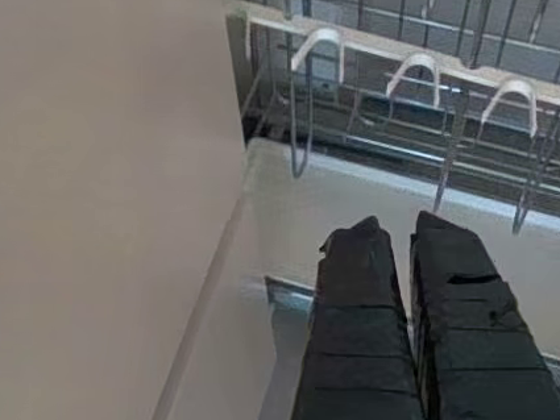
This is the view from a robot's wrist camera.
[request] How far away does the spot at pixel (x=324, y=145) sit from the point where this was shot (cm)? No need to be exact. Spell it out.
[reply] Eighty-seven centimetres
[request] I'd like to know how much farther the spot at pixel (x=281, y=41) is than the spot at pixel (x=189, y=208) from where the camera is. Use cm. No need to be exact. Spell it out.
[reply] Thirteen centimetres
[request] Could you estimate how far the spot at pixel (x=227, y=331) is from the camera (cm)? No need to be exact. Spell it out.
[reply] Sixty-three centimetres
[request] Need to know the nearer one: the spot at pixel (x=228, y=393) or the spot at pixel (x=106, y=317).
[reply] The spot at pixel (x=106, y=317)
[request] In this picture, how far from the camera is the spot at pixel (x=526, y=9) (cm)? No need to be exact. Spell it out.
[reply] Fifty-nine centimetres
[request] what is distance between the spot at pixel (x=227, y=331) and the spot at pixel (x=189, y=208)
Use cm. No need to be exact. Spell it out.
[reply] Eighteen centimetres
